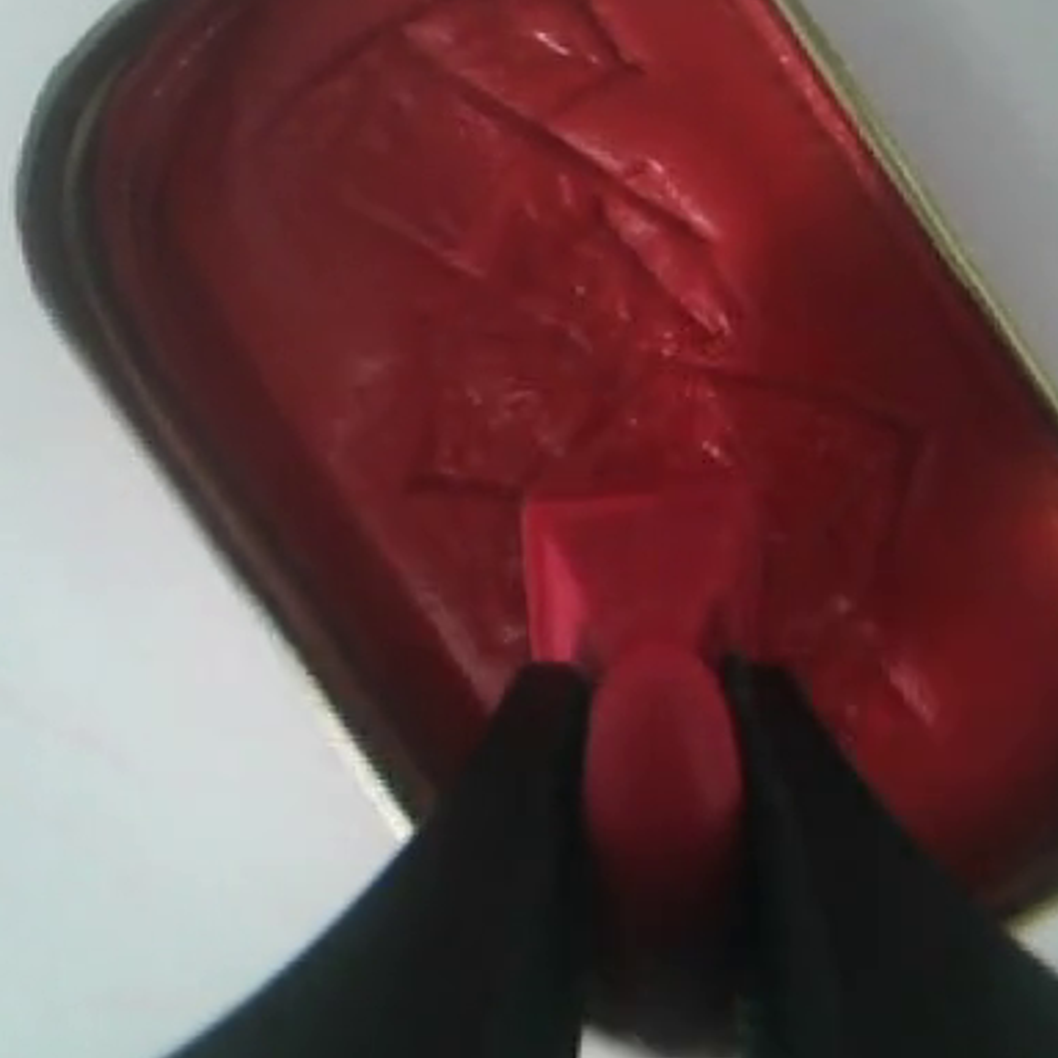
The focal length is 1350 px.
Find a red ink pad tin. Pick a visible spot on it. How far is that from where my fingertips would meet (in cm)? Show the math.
Where the fingertips would meet: at (650, 763), depth ≈ 12.0 cm
Red ink pad tin: at (467, 199), depth ≈ 16.1 cm
Ahead = object depth - fingertip depth = 16.1 - 12.0 = 4.1 cm
Right of the fingertips ≈ -2.1 cm
Down from the fingertips ≈ -5.6 cm
Total distance = √(ahead² + right² + down²) = √(4.1² + (-2.1)² + (-5.6)²) = 7.3 cm
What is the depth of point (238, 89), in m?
0.160
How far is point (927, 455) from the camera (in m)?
0.163
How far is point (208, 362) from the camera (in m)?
0.167
